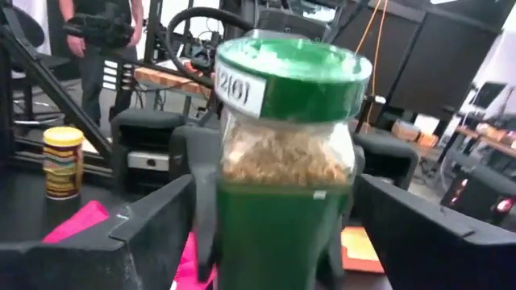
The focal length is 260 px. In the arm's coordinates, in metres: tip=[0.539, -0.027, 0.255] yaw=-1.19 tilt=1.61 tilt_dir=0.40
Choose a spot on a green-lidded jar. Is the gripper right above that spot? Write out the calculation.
Green-lidded jar: at (291, 81)
Going straight down, the gripper lands: below the picture
Error right in the picture ~ -0.014 m
Error up in the picture ~ -0.030 m, after correcting for the viewing angle (in raw pixels, the point is above the landing spot)
Picture right, in the arm's axes = (cos(yaw), sin(yaw)) = (cos(-1.19), sin(-1.19)) = (0.372, -0.928)
Picture up, in the arm's axes = (-sin(yaw), cos(yaw)) = (0.928, 0.372)
Move = error right * picture right + error up * picture up = -0.014 * (0.372, -0.928) + (-0.030) * (0.928, 0.372) = (-0.033, 0.002) m
Goal = tip + move = (0.539, -0.027) + (-0.033, 0.002) = (0.506, -0.025) m
Distance to move = sqrt((-0.033)**2 + 0.002**2) = 0.033 m
Lined up (within 0.02 m)? 0.033 >= 0.02, so no
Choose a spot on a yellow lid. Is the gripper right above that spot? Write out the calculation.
Yellow lid: at (60, 136)
Going straight down, the gripper lands: below the picture
Error right in the picture ~ -0.282 m
Error up in the picture ~ 0.280 m
Picture right, in the arm's axes = (cos(yaw), sin(yaw)) = (cos(-1.19), sin(-1.19)) = (0.372, -0.928)
Picture up, in the arm's axes = (-sin(yaw), cos(yaw)) = (0.928, 0.372)
Move = error right * picture right + error up * picture up = -0.282 * (0.372, -0.928) + 0.280 * (0.928, 0.372) = (0.155, 0.366) m
Goal = tip + move = (0.539, -0.027) + (0.155, 0.366) = (0.694, 0.339) m
Distance to move = sqrt(0.155**2 + 0.366**2) = 0.397 m
Lined up (within 0.02 m)? 0.397 >= 0.02, so no
